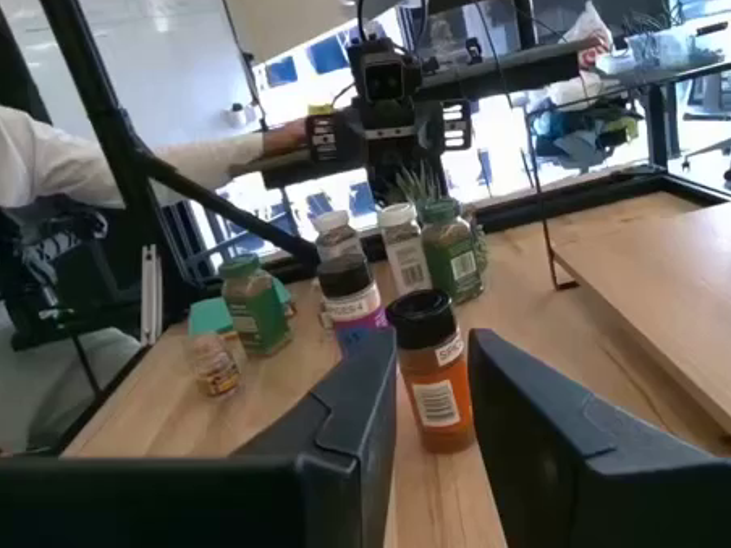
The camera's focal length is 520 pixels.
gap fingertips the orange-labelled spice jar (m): 0.218
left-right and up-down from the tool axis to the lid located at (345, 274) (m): 0.045 to the left, then 0.115 down
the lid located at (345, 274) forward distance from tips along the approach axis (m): 0.320
